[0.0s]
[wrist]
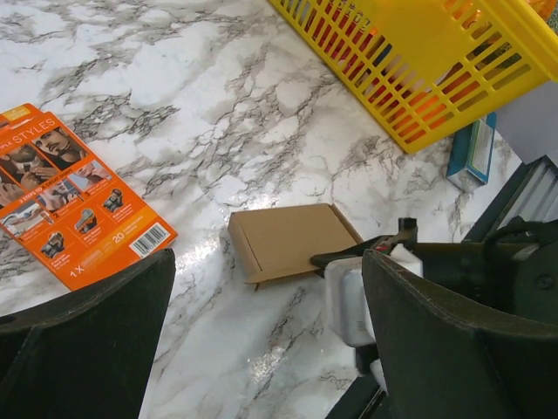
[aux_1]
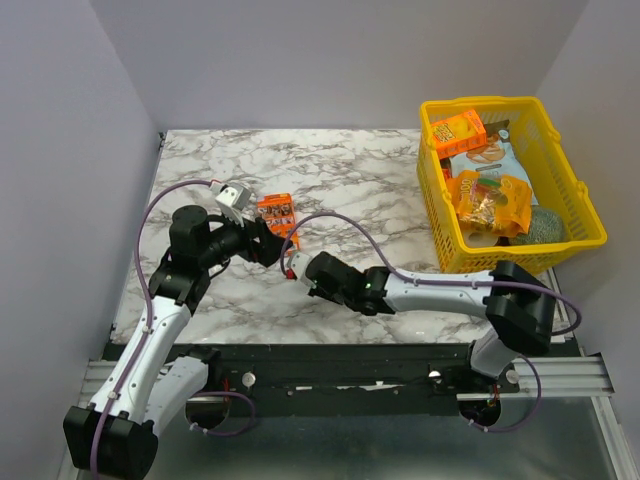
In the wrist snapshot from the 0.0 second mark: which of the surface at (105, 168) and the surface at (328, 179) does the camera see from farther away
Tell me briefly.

Probably the surface at (328, 179).

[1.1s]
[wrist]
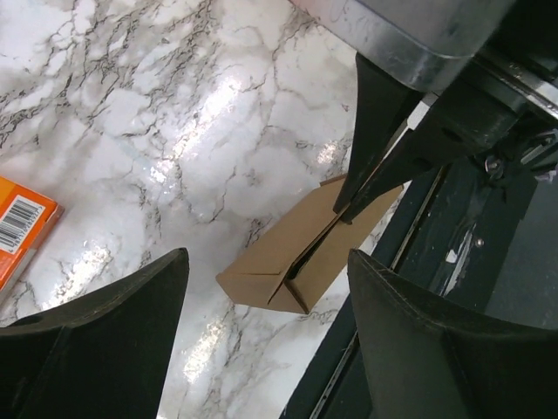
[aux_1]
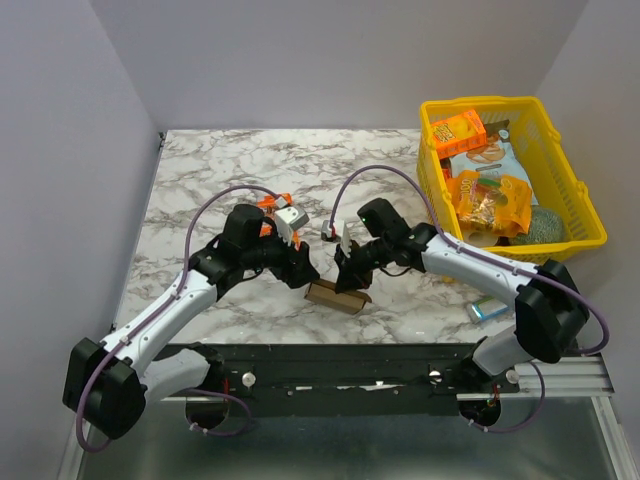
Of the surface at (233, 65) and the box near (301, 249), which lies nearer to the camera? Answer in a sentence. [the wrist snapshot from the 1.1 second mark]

The box near (301, 249) is nearer the lens.

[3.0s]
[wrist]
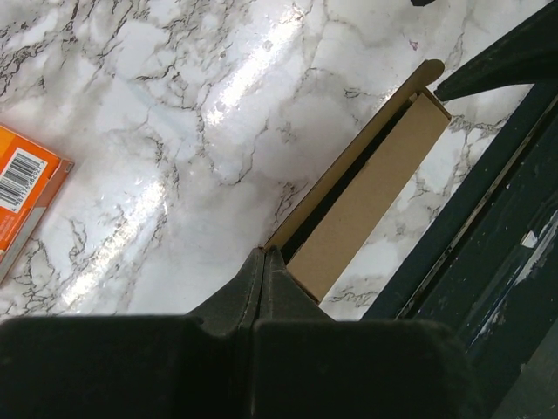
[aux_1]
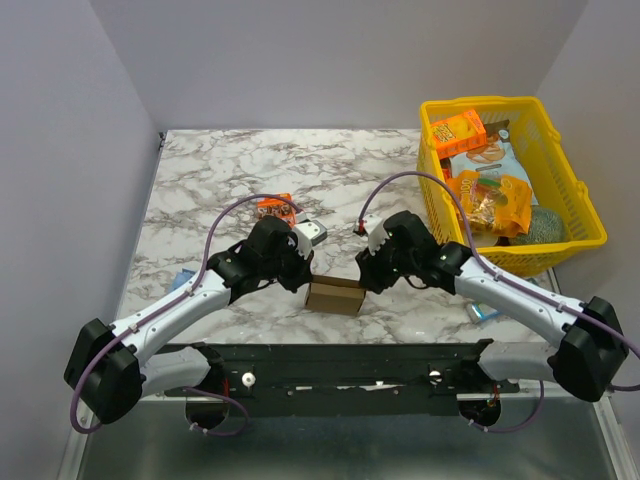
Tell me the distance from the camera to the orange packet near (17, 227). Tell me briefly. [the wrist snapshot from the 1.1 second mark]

Estimated at 22.0 centimetres.

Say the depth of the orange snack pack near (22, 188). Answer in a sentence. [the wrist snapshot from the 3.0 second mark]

It's 20.1 centimetres away.

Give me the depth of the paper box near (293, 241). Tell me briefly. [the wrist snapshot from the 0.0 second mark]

Roughly 36.0 centimetres from the viewpoint.

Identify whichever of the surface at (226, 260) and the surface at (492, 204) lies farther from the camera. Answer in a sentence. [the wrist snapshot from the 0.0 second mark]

The surface at (492, 204) is deeper.

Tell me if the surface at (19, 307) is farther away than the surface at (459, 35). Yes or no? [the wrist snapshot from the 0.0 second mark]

No.

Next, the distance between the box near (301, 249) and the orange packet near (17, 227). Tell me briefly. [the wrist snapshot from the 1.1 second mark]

Roughly 18.5 centimetres in a straight line.

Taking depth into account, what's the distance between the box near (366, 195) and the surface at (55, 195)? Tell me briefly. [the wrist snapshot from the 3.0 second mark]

Around 20.2 centimetres.

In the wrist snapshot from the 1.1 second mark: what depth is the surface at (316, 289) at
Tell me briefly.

Looks like 19.2 centimetres.

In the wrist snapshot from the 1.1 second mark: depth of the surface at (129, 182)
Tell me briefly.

27.1 centimetres, roughly.

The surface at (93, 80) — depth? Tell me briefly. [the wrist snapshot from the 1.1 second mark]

About 27.1 centimetres.

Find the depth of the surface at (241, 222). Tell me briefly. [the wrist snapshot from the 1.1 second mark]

Looks like 30.1 centimetres.

